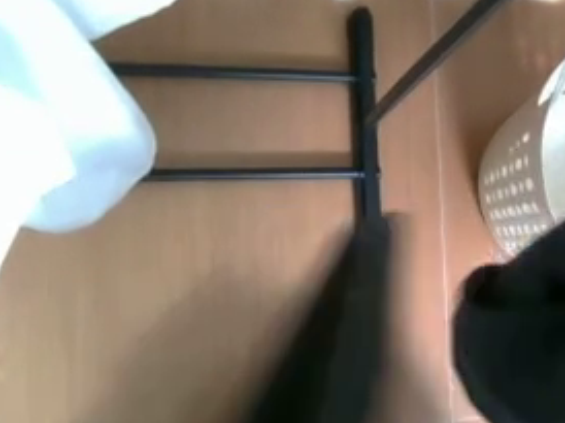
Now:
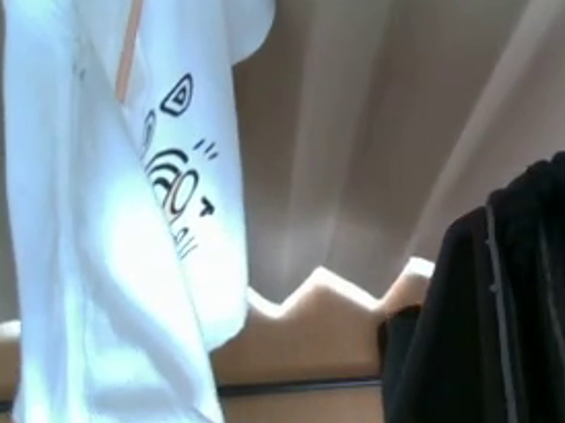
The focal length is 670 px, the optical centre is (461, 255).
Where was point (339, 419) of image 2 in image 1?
[300, 114]
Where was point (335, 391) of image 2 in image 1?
[296, 83]
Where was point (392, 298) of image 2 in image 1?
out of view
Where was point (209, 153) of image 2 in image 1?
out of view
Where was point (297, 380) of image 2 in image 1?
[254, 67]
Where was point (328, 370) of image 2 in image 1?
[290, 59]
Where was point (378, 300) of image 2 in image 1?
out of view
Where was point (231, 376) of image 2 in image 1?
[179, 54]
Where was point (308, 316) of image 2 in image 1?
out of view
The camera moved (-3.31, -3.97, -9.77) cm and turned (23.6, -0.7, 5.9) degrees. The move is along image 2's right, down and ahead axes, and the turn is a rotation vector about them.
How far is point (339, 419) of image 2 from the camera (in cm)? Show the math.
Match in image 1: (300, 114)
Lens distortion: small
With the camera's turn undone = (300, 114) rotated by (-23.6, 0.7, -5.9) degrees = (309, 411)
Shift in x = 309 - 339 = -30 px
Pixels from centre = 309 - 461 = -152 px
Depth = (focal length × move right - pixels from centre × move ahead) / shift = (670 × (-3.31) - (-152) × (-9.77)) / (-30) = (-2217.7 - 1485.04) / (-30) = -3702.74 / (-30) = 123.4 cm
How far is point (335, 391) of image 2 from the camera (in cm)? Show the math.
Match in image 1: (296, 83)
Lens distortion: small
With the camera's turn undone = (296, 83) rotated by (-23.6, 0.7, -5.9) degrees = (305, 380)
Shift in x = 305 - 335 = -30 px
Pixels from centre = 305 - 461 = -156 px
Depth = (focal length × move right - pixels from centre × move ahead) / shift = (670 × (-3.31) - (-156) × (-9.77)) / (-30) = (-2217.7 - 1524.12) / (-30) = -3741.82 / (-30) = 124.7 cm
